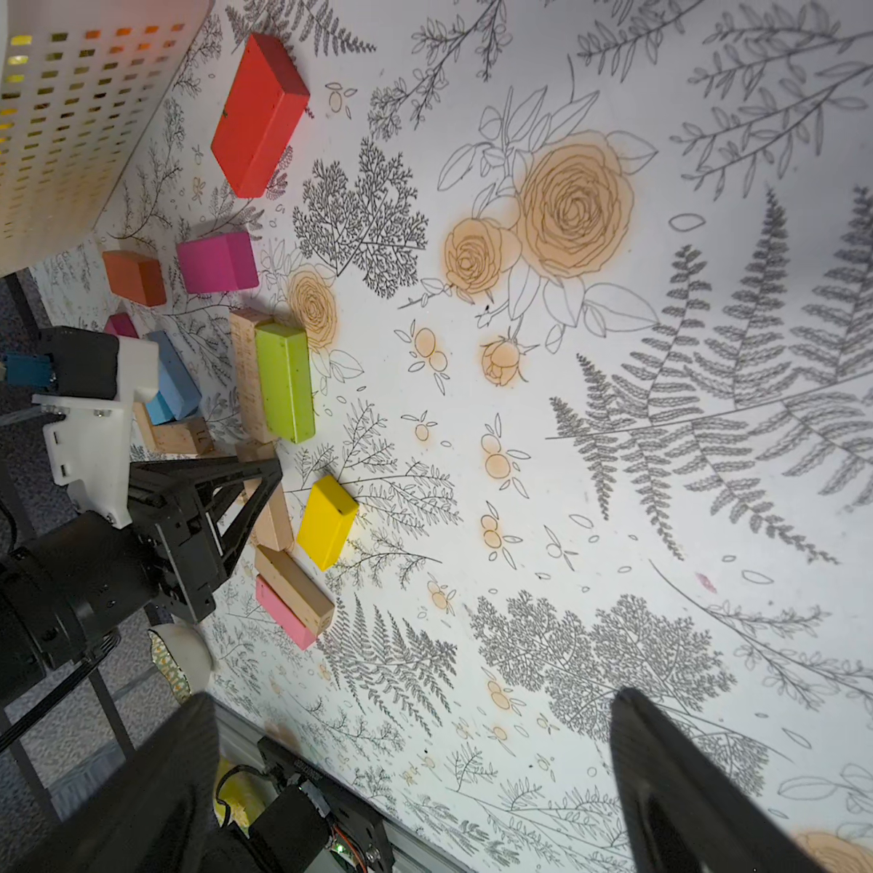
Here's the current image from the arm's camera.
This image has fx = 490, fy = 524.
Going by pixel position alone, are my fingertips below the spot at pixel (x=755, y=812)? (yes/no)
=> no
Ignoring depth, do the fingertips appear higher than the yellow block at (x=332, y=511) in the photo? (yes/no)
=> no
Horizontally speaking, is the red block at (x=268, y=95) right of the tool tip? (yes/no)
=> no
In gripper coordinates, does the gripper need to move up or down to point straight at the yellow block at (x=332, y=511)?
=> down
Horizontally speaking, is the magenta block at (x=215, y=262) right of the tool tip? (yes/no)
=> no
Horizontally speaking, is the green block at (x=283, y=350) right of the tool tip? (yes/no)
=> no
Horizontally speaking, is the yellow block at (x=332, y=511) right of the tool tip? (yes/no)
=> no
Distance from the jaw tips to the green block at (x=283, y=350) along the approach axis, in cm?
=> 19.7 centimetres
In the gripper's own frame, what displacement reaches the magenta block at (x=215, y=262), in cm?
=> 11.4 centimetres left, 4.8 centimetres up, 23.1 centimetres forward
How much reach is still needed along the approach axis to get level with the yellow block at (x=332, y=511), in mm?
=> 178 millimetres
